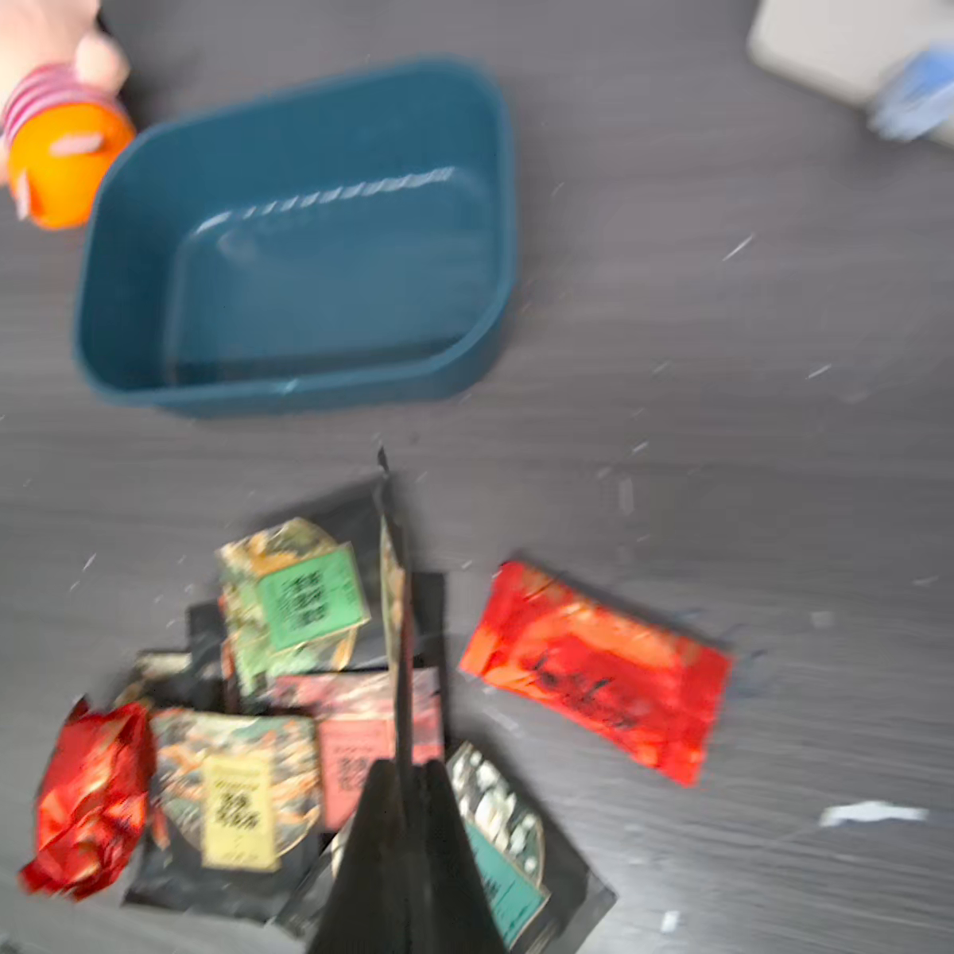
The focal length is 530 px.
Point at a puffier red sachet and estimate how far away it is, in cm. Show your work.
Position in the image: (634, 680)
Endpoints: (576, 721), (625, 613)
Apparent size = √((625 − 576)² + (721 − 613)²) = 119 px
Actual size ≈ 5.0 cm
Distance from the camera = focal length × actual size / apparent size = 530 × 5.0 / 119 = 22.3 cm
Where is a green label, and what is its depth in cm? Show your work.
Position in the image: (311, 594)
Endpoints: (265, 614), (359, 583)
Apparent size = √((359 − 265)² + (614 − 583)²) = 99 px
Actual size ≈ 4.9 cm
Distance from the camera = focal length × actual size / apparent size = 530 × 4.9 / 99 = 26.2 cm
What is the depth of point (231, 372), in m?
0.34
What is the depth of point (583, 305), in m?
0.29
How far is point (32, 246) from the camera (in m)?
0.42
